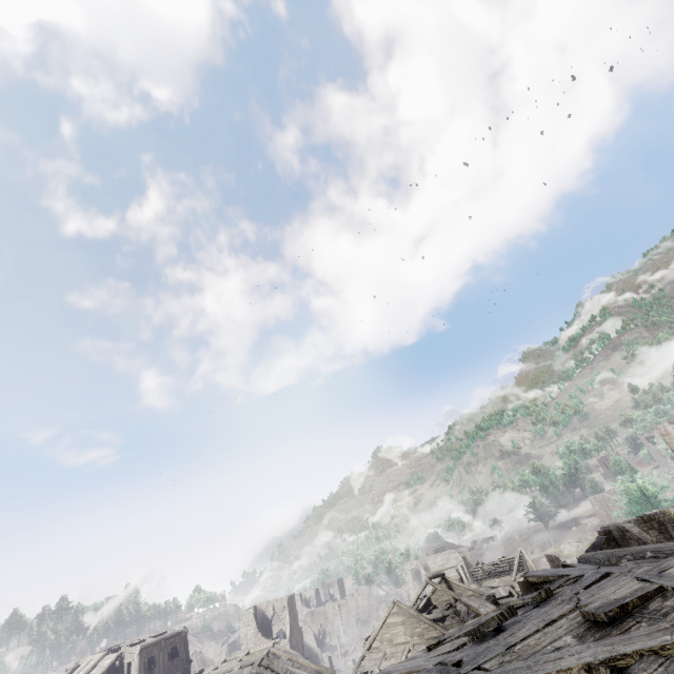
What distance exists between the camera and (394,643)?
29266 millimetres

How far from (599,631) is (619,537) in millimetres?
30561

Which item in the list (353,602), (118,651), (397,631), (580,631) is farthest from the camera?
(353,602)

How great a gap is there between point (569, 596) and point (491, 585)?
52.2 meters

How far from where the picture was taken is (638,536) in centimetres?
2417

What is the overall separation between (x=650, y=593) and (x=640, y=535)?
28.2m

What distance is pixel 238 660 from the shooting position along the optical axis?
29.2 meters

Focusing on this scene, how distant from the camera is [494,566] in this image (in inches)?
1959

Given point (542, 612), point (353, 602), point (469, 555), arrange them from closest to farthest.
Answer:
1. point (542, 612)
2. point (469, 555)
3. point (353, 602)

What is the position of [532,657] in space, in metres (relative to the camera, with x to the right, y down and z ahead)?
(2.41, 3.95, 4.16)

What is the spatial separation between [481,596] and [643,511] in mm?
35489

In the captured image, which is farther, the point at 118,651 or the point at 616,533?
the point at 118,651

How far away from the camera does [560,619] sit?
4.91 m

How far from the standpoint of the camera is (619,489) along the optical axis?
182ft

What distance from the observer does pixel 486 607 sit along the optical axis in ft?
26.2

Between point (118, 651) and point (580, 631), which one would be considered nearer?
point (580, 631)

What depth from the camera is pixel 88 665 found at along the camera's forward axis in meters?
31.9

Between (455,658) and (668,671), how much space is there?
2.68 m

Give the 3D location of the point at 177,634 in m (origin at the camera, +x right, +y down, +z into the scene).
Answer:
(-15.86, 29.57, 33.50)

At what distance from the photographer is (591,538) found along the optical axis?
226ft

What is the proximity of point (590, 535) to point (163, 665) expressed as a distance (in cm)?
7843

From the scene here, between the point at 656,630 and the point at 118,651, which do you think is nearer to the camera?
the point at 656,630

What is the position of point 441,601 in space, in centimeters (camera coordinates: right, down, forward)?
(1242, 3139, 3994)
